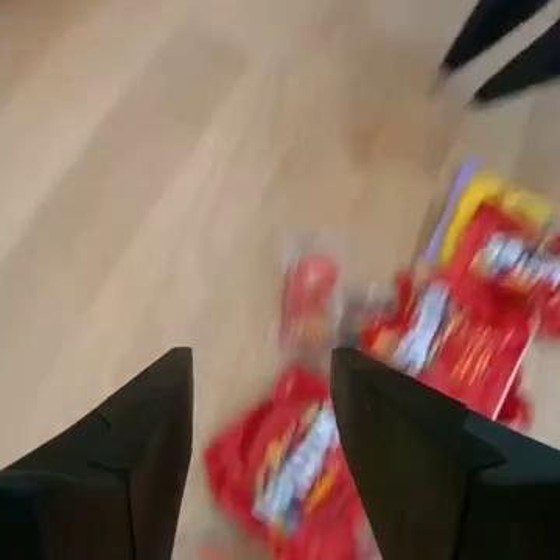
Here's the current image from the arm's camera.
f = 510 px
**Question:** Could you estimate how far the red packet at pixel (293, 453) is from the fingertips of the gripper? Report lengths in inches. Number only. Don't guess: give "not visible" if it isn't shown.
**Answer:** 4.6

